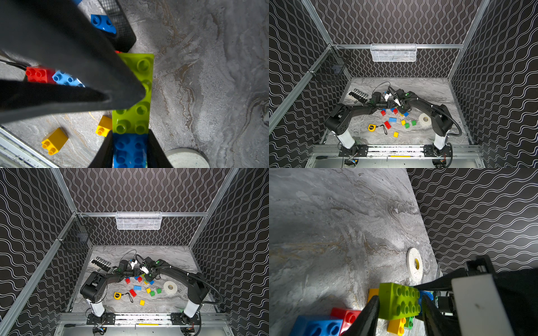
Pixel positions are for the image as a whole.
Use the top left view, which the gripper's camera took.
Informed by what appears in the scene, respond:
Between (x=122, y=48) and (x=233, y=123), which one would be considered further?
(x=233, y=123)

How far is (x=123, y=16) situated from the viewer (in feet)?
0.208

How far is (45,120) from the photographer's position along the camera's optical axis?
0.638ft

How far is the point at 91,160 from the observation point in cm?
21.9

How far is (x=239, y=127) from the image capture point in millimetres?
191

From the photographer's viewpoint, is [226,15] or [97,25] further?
[226,15]

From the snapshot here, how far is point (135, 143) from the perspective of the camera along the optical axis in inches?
3.24

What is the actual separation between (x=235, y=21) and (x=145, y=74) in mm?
189

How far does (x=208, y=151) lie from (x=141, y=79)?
25.7 cm

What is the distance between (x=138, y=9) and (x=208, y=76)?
0.522 ft

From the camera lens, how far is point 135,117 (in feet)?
0.256

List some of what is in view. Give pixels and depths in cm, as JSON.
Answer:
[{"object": "blue brick", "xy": [129, 151], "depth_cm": 8.5}, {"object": "lime brick", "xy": [143, 65], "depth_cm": 6.9}]

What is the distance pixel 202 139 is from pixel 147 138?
19.3cm

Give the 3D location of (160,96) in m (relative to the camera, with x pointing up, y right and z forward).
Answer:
(-0.025, 0.057, 0.178)

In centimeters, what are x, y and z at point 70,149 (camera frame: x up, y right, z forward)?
(-14.3, -13.5, 21.2)

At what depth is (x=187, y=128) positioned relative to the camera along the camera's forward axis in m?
0.194

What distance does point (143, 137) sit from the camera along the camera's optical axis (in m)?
0.082

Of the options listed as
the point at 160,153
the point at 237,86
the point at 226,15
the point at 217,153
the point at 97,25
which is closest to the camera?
the point at 160,153
